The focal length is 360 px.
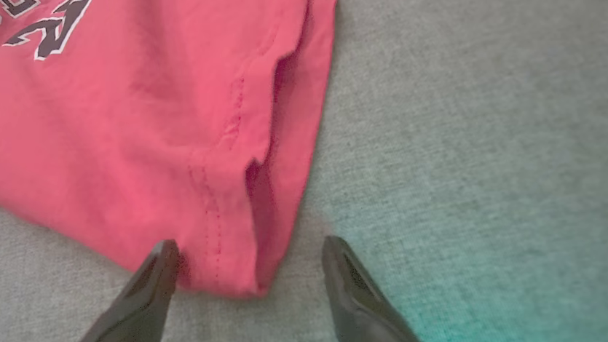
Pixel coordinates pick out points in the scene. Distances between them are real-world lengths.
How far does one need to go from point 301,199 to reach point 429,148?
0.04 m

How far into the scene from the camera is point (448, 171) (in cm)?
10.8

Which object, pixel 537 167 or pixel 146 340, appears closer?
pixel 146 340

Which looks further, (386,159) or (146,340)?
(386,159)

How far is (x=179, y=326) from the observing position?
95mm

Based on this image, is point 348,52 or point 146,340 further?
point 348,52

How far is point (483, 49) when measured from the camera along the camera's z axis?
0.13 metres

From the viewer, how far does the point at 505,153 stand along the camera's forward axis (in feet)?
0.35

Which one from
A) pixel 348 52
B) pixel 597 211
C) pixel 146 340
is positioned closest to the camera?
pixel 146 340

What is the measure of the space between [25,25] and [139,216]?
0.19 metres

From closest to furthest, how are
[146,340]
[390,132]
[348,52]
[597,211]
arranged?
1. [146,340]
2. [597,211]
3. [390,132]
4. [348,52]

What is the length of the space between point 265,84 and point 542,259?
9.4 cm

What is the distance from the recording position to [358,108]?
0.13 m

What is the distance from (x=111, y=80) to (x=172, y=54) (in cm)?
2.9

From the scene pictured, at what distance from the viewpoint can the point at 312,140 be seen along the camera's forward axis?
122 mm

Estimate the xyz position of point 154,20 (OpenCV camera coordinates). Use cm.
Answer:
(-7.1, -7.1, 17.1)

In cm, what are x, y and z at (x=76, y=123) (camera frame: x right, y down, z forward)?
(-9.5, -2.1, 14.2)

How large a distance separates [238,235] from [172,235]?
2.3cm

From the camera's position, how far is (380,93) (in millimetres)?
128

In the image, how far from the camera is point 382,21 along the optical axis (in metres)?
0.15

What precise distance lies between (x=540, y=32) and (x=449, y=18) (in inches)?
1.11

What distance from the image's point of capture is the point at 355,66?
13.7 centimetres

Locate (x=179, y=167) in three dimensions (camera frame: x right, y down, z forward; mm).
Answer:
(-40, -1, 112)
